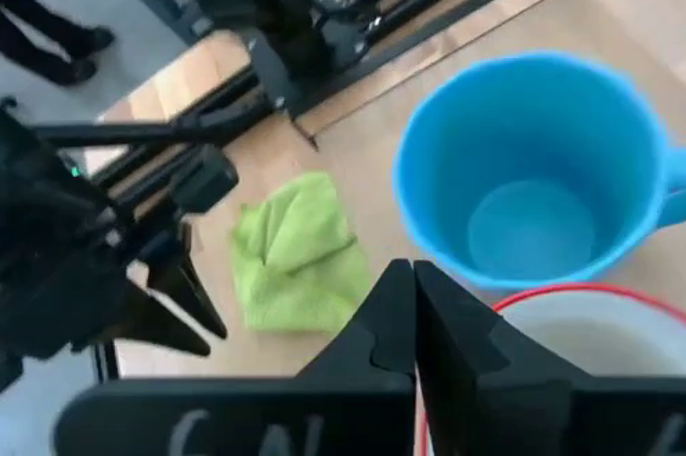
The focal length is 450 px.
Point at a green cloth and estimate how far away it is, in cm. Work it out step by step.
Pixel: (300, 268)
Edge pixels: (277, 191), (316, 329)
Span in the image = sqrt((316 - 277)^2 + (329 - 191)^2) = 143 px
Physical span ≈ 14.2 cm
Depth = focal length * physical span / span in the image = 450 * 14.2 / 143 = 44.7 cm
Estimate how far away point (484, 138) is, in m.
0.200
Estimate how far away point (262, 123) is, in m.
0.527
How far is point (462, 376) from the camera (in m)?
0.063
